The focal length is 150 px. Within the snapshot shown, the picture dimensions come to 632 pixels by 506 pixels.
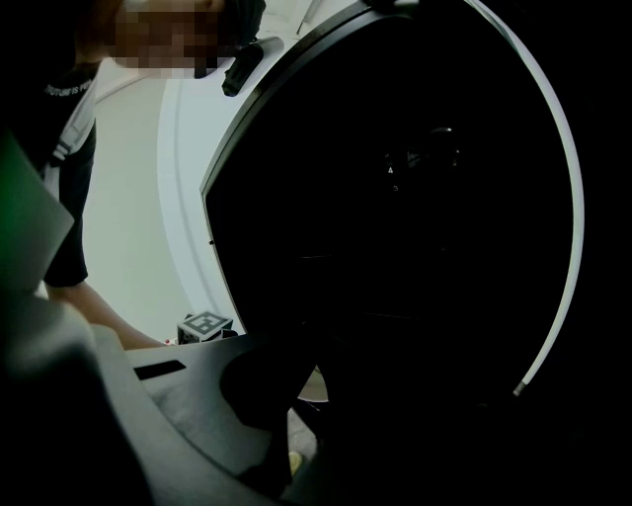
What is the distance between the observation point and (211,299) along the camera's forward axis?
54.1 centimetres

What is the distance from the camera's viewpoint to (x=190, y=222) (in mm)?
484

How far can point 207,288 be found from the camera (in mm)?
532
